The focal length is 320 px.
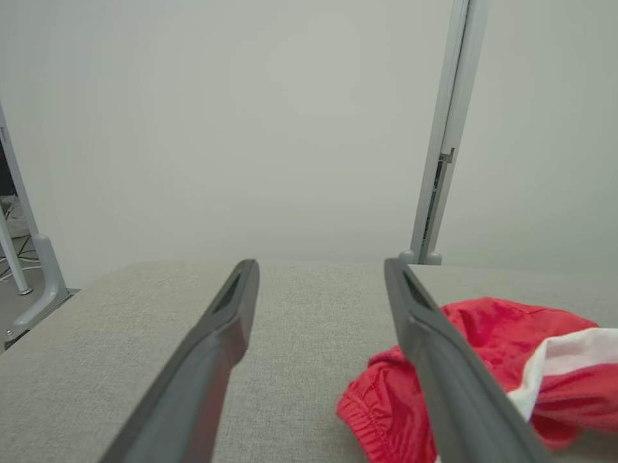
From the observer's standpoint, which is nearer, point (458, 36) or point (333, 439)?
point (333, 439)

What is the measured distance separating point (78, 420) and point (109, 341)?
0.300 feet

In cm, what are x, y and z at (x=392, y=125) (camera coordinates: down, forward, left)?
(-23.8, 70.2, -18.8)

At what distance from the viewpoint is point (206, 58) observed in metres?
0.676

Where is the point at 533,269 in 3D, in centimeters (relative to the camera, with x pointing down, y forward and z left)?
(10.1, 80.1, -61.1)

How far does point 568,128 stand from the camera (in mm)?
676

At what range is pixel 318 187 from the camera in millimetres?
760

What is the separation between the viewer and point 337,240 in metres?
0.805

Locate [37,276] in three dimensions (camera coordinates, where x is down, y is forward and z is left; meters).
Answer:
(0.168, 1.181, 1.006)

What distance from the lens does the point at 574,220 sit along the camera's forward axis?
2.458 feet

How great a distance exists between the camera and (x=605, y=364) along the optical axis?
186mm

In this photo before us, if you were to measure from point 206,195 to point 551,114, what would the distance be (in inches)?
32.23

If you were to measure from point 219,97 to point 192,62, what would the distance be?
0.085 metres

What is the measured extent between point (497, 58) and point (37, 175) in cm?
108.5

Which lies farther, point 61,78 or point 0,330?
point 0,330

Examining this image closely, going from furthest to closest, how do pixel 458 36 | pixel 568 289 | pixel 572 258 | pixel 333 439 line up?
pixel 572 258
pixel 458 36
pixel 568 289
pixel 333 439

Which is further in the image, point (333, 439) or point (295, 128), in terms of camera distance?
point (295, 128)

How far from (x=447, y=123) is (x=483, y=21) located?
20.5 cm

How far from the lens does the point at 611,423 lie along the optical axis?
0.169m

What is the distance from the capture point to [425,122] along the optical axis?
0.696 m

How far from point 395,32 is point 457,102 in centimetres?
19.8

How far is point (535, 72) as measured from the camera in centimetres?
64.4

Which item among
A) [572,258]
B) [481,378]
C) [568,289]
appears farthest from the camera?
[572,258]
